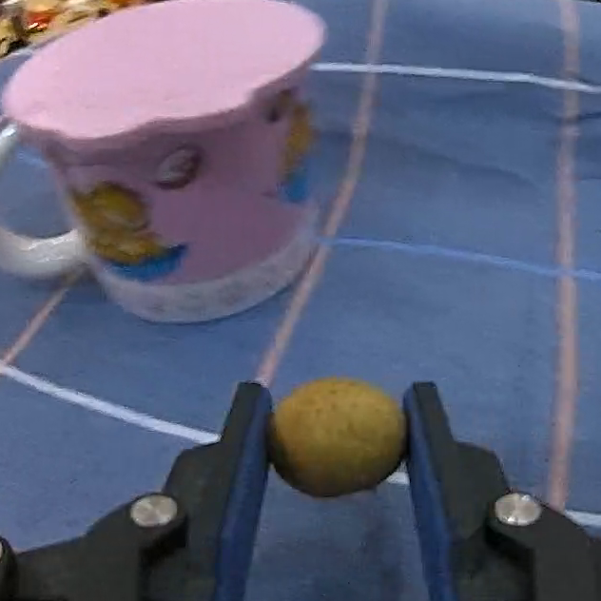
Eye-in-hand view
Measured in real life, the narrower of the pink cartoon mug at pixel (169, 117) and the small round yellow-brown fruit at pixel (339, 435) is the small round yellow-brown fruit.
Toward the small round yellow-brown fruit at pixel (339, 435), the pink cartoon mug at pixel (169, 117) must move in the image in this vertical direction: down.
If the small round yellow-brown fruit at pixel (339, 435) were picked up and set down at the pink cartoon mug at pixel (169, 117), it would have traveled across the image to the left.
